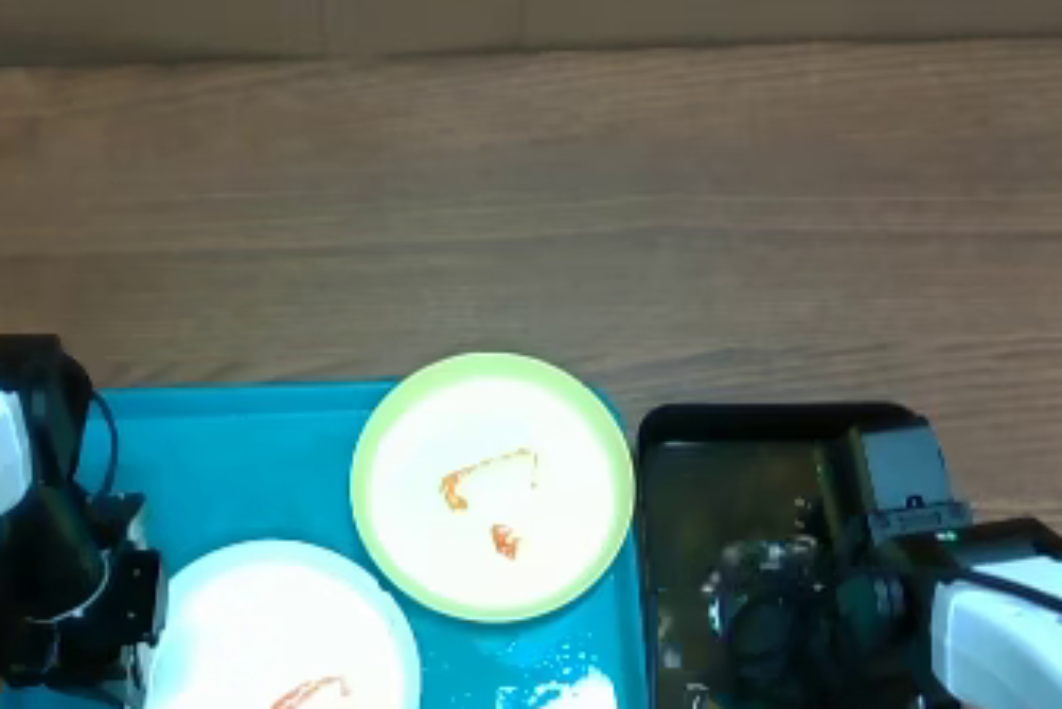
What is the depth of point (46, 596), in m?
0.77
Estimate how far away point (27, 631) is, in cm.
81.5
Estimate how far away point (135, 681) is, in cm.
88.1
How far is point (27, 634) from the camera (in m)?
0.81
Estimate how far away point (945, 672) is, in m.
0.63
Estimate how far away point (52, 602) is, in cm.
77.5
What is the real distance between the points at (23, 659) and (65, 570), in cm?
6.9
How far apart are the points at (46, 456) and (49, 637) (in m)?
0.13
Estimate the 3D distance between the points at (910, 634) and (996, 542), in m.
0.06
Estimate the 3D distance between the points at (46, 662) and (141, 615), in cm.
6.0
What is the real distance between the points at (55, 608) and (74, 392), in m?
0.12
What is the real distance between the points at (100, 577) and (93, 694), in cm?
8.5
